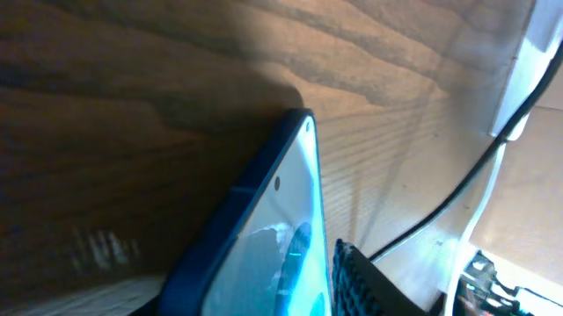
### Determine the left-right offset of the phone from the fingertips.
Left: 0.7 cm

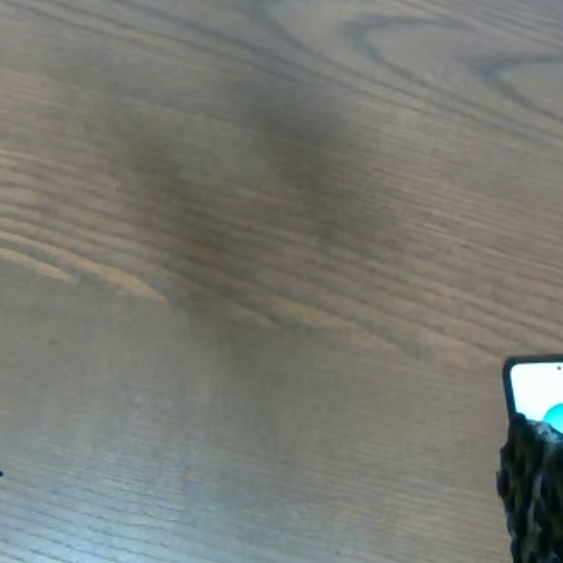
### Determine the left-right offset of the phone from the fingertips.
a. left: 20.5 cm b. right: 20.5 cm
b.

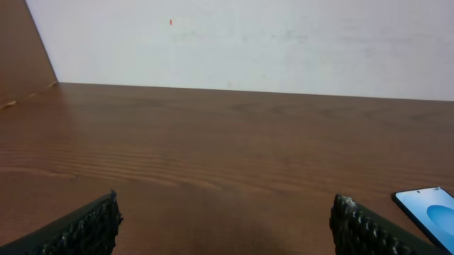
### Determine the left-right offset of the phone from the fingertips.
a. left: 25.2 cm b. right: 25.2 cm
b.

